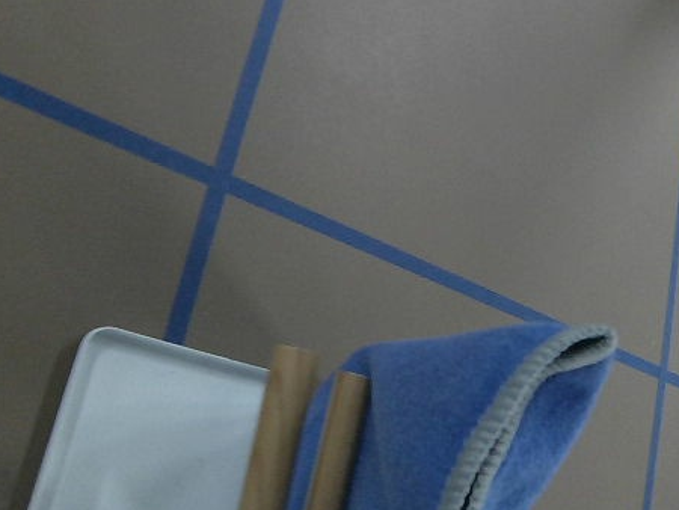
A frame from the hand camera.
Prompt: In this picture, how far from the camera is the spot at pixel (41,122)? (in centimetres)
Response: 31.5 cm

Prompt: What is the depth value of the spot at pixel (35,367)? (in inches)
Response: 12.0 in

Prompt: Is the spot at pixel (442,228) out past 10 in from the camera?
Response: yes

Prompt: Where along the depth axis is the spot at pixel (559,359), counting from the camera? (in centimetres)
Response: 17.7 cm

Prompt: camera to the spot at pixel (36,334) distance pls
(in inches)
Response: 12.1 in

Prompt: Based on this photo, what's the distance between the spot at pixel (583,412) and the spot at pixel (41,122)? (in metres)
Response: 0.253 m

